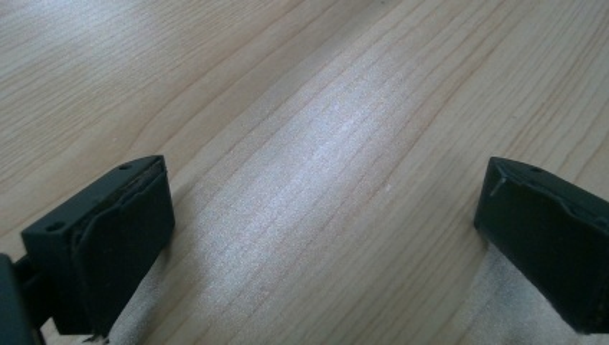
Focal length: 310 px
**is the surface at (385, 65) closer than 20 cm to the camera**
Yes

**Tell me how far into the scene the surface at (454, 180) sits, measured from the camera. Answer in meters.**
0.105 m

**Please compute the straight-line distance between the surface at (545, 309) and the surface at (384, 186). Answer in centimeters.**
5.8 cm

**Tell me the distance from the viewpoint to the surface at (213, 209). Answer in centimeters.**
9.9 cm

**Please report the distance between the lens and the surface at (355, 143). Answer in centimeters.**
11.0 cm

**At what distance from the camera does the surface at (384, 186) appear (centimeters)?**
10.4 cm

